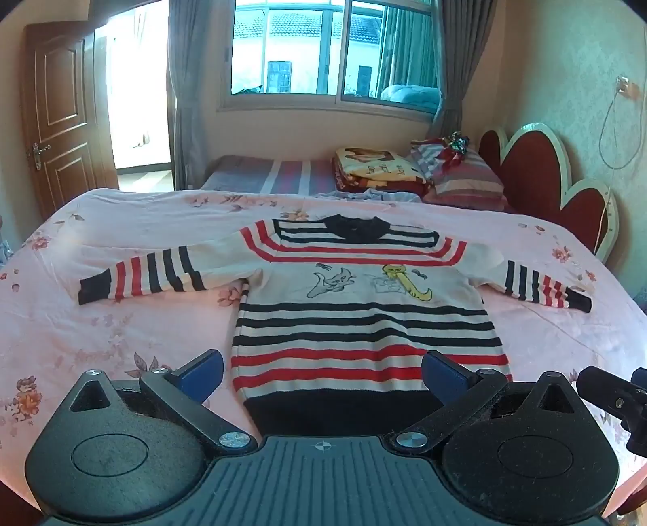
The depth at the spot at pixel [364, 342] is 0.436 metres.
The depth at the spot at pixel [146, 147] is 3.022 metres.
The depth at the spot at pixel [87, 324] is 0.395 metres.
The depth at the spot at pixel [479, 213] is 0.859 metres.
The depth at the spot at pixel [390, 406] is 0.354 metres.
The depth at the spot at pixel [203, 308] is 0.470 metres.
The distance separating the spot at pixel [87, 324] and the spot at pixel [479, 213] is roughly 1.050 metres.
